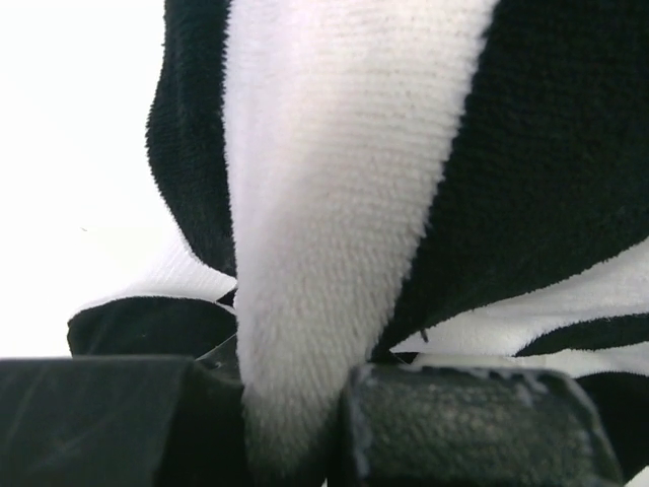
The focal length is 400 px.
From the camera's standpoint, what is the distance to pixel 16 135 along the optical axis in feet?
0.92

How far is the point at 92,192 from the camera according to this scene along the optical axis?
267 millimetres

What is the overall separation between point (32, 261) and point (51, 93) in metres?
0.12

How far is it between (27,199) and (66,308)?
0.271 feet

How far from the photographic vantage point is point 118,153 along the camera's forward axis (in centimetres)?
26.9

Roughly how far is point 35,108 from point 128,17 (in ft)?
0.30

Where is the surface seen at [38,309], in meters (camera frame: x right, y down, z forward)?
(-0.194, 0.046, 0.260)

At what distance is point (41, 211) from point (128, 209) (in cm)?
6.3

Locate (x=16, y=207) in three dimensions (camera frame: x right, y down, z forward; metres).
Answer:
(-0.217, -0.023, 0.272)

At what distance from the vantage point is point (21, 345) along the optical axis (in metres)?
0.26

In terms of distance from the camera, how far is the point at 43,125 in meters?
0.28

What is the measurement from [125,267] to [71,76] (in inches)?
5.60

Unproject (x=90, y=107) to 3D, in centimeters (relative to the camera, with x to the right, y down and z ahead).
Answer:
(-16.6, -9.2, 27.4)

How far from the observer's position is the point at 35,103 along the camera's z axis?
280 mm

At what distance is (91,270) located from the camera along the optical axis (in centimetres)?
26.0

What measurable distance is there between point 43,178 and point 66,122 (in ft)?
0.14

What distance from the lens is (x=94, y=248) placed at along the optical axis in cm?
26.2

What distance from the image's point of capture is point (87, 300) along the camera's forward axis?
25.4 cm
